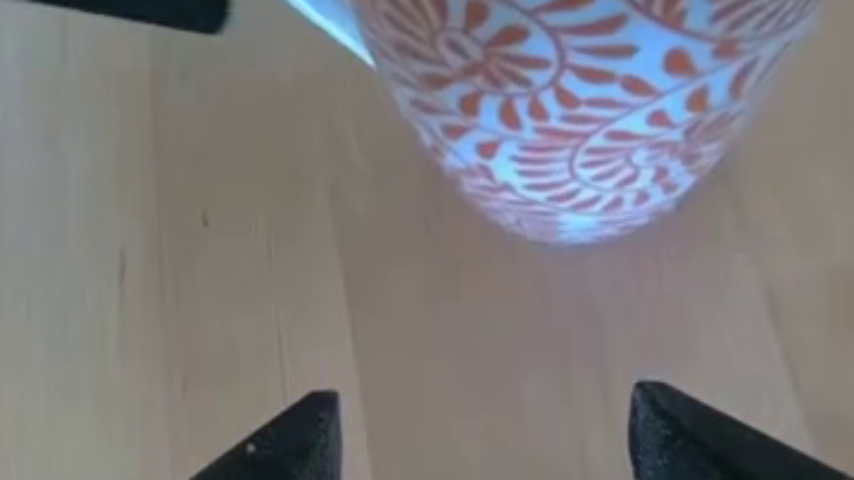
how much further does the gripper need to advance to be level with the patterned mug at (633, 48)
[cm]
0.5 cm.

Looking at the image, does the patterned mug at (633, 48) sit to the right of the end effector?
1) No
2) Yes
2

